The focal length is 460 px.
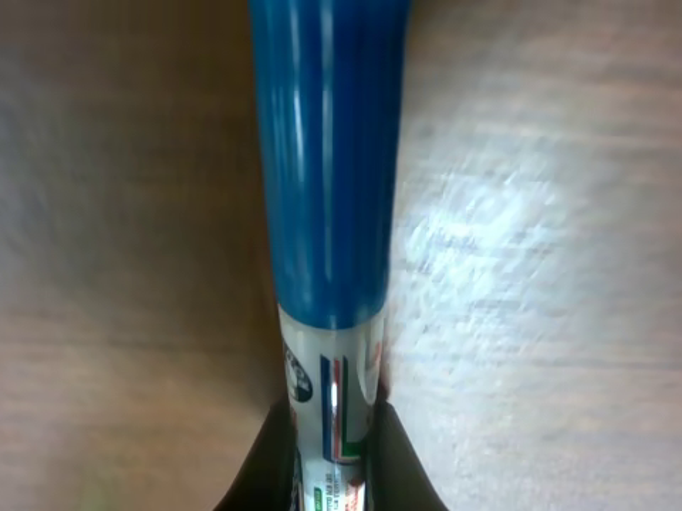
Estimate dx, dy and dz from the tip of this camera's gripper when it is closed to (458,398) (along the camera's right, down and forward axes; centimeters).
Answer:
(2.6, -0.5, 0.2)

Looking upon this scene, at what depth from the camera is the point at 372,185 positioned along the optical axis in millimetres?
56

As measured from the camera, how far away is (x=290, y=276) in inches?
2.47

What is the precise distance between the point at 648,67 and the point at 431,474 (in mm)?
102

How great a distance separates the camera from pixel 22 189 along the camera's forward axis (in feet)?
0.205

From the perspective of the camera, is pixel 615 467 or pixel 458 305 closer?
pixel 458 305

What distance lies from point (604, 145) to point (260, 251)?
5.0 centimetres

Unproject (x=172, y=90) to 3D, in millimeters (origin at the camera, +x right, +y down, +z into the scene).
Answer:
(-20, -20, 55)

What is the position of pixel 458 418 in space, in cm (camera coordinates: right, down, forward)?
(2.6, 3.6, 10.1)

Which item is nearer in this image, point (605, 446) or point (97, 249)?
point (97, 249)

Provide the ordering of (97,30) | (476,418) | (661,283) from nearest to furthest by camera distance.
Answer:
(97,30)
(661,283)
(476,418)

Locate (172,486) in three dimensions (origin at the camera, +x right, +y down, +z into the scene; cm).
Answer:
(-4.4, 6.0, 11.9)

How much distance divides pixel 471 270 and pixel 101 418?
8.4 centimetres

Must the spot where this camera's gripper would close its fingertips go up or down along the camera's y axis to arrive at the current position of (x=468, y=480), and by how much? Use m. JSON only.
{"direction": "down", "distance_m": 0.025}

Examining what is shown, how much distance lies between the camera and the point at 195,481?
0.119m

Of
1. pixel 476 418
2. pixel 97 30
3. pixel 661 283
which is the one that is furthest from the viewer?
pixel 476 418

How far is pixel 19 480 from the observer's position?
0.116m

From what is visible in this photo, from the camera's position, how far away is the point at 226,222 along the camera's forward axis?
2.63 inches

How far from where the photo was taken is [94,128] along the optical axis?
57 millimetres

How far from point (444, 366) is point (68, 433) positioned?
84mm

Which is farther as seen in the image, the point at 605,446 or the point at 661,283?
the point at 605,446

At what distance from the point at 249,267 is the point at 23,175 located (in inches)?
1.31

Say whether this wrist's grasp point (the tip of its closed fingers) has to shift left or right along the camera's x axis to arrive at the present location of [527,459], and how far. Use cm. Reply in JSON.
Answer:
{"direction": "right", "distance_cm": 4.8}

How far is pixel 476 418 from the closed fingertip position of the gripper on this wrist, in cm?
3.2

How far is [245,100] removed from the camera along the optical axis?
5.6 cm

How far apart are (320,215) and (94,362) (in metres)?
0.060

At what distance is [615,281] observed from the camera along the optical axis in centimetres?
7.6
